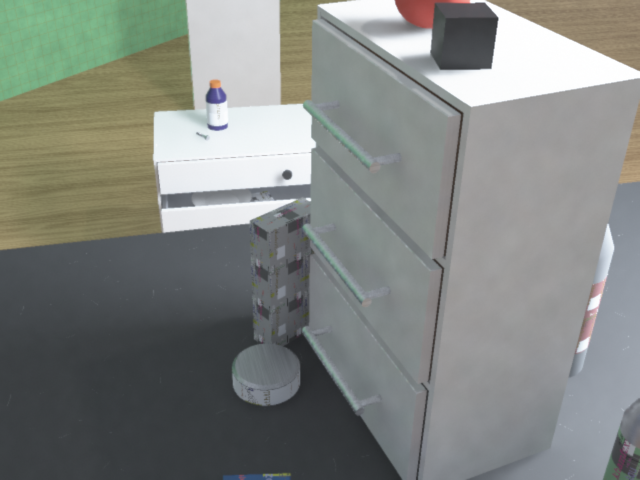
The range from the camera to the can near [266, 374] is 945 mm.
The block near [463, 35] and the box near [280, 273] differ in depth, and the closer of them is the block.
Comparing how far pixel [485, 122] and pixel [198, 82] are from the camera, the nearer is pixel [485, 122].
